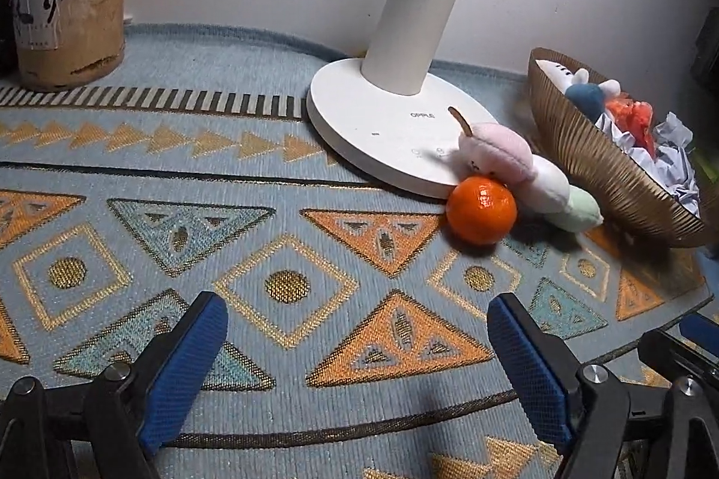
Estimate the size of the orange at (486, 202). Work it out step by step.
True size ≈ 3.8 cm
Edge pixels: (461, 240), (500, 182)
Apparent size = sqrt((500 - 461)^2 + (240 - 182)^2) = 70 px
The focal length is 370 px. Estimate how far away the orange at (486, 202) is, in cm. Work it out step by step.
Depth = focal length * true size / apparent size = 370 * 3.8 / 70 = 20.1 cm
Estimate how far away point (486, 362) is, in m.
0.150
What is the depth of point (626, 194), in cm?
20.7
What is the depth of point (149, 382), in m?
0.064
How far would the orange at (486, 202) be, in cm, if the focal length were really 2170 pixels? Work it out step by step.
Depth = focal length * true size / apparent size = 2170 * 3.8 / 70 = 117.8 cm
